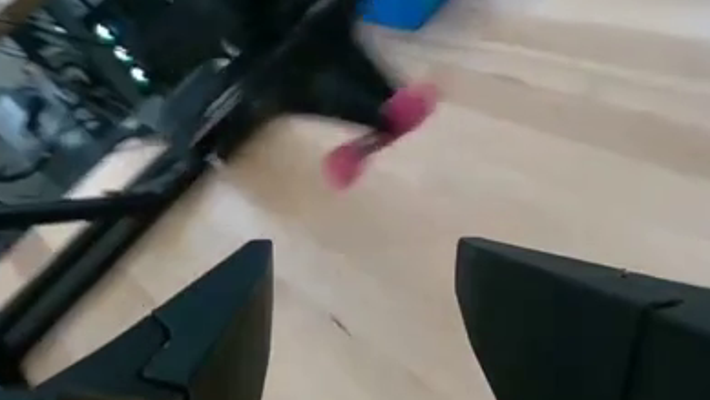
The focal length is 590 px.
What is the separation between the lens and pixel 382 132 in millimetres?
341

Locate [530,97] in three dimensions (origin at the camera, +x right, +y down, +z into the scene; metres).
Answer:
(0.164, -0.097, 0.565)

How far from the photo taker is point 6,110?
9.043 ft

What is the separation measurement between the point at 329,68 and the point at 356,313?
0.770 ft

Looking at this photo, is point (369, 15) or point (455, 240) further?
point (369, 15)

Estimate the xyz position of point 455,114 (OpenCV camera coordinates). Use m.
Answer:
(0.098, -0.086, 0.591)

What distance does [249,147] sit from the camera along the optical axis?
2.277ft

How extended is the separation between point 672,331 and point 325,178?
54.9cm

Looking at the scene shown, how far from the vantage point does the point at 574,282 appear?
0.263 ft

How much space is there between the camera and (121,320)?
23.39 inches

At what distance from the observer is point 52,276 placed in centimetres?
65.5

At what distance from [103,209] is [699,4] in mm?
623

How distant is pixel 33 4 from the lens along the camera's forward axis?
5.404 ft

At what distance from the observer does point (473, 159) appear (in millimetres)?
546

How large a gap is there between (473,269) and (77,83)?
2.954m

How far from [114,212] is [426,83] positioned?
0.366m

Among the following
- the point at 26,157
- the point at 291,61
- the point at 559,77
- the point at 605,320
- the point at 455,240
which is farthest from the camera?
the point at 26,157

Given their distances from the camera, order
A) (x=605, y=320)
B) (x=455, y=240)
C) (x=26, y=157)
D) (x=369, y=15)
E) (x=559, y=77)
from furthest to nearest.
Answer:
(x=26, y=157), (x=369, y=15), (x=559, y=77), (x=455, y=240), (x=605, y=320)

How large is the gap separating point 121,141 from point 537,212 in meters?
0.578

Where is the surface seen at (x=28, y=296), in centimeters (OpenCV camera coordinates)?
(-36.6, 10.8, 64.7)

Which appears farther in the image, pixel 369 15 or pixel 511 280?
pixel 369 15

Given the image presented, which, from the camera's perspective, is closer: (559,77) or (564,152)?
(564,152)

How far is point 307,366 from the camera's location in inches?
18.91
